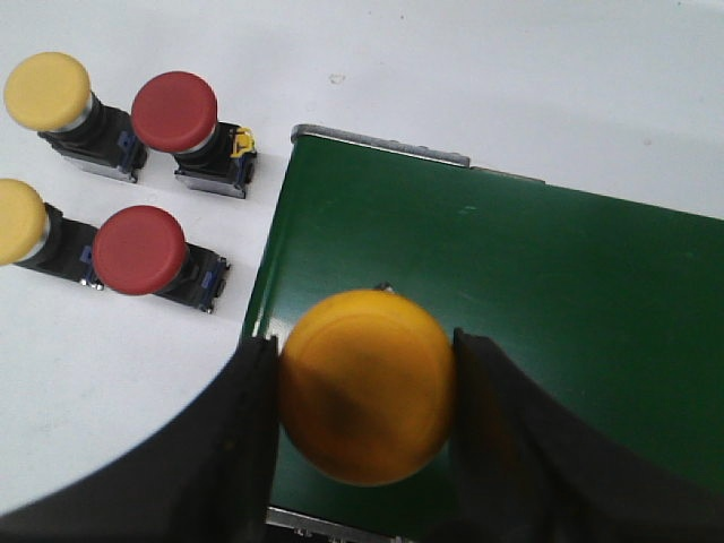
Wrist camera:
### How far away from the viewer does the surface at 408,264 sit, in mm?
about 231 mm

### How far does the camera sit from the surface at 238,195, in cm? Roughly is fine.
about 31 cm

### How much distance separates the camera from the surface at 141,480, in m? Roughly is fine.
about 0.07 m

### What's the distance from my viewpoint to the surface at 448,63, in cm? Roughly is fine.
about 33 cm

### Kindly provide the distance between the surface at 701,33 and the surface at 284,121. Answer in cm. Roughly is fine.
about 25 cm

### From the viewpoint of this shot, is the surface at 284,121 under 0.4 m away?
yes

